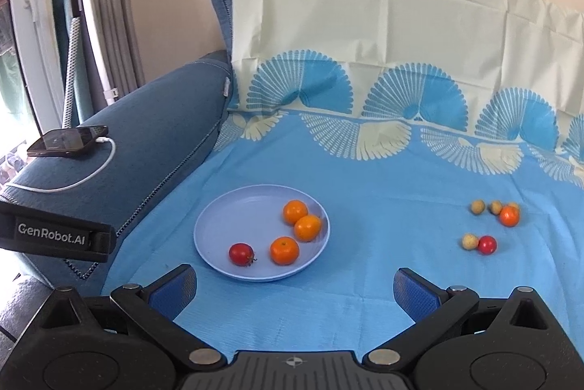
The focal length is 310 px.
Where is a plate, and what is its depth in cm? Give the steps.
Pixel: (247, 215)
Edge pixels: (194, 233), (329, 233)
Size in pixels = 329 - 194 = 135 px
Physical size ≈ 19.2 cm
Distance = focal length × physical size / size in pixels = 310 × 19.2 / 135 = 44.1 cm
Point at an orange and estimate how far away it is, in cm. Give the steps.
Pixel: (283, 250)
Edge pixels: (269, 250), (299, 250)
Size in pixels = 299 - 269 = 30 px
Physical size ≈ 3.8 cm
Distance = focal length × physical size / size in pixels = 310 × 3.8 / 30 = 39.3 cm
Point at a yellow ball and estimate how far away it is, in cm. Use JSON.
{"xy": [471, 240], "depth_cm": 39.1}
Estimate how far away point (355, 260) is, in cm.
40.0
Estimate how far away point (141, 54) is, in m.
0.953
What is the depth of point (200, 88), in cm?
63.3
